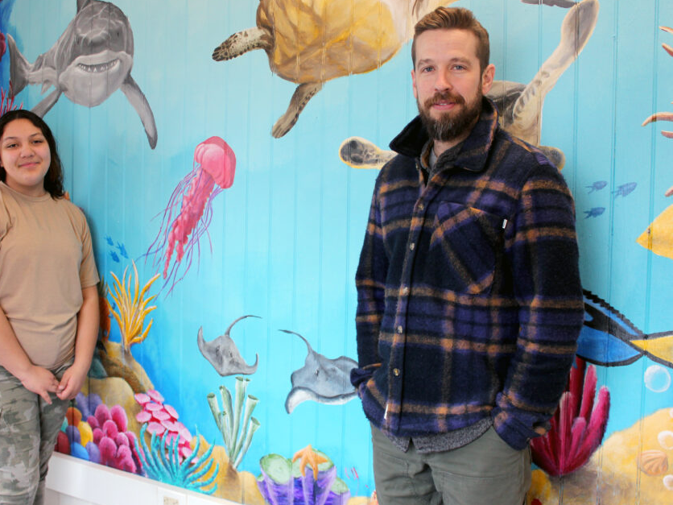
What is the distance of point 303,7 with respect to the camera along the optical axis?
164cm

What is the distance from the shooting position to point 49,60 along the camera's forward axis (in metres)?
2.13

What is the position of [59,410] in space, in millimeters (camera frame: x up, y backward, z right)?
(-562, -1880, -987)

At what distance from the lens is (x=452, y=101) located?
1.21m

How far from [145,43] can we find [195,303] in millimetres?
962

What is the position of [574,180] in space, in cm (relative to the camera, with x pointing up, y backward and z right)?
(18, -136, 58)

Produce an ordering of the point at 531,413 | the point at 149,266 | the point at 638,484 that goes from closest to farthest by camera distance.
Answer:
the point at 531,413
the point at 638,484
the point at 149,266

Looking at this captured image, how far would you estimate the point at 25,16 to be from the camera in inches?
86.2

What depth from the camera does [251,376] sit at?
179 centimetres

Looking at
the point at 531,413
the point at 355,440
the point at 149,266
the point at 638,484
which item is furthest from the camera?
the point at 149,266

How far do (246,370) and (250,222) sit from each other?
49cm

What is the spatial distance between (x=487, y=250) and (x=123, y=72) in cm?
153

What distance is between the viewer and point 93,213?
2.08 m

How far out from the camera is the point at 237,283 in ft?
5.92

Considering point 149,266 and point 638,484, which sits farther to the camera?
point 149,266

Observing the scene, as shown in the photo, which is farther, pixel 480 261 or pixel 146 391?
pixel 146 391

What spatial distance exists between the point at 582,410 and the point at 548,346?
39 centimetres

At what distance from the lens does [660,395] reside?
1316 mm

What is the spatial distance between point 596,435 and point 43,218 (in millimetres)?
1833

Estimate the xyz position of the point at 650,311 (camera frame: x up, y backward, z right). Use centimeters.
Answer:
(-14, -131, 73)

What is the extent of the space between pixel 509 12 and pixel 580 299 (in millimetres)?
765

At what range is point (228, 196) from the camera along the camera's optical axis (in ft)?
5.92

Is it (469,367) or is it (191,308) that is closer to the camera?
(469,367)
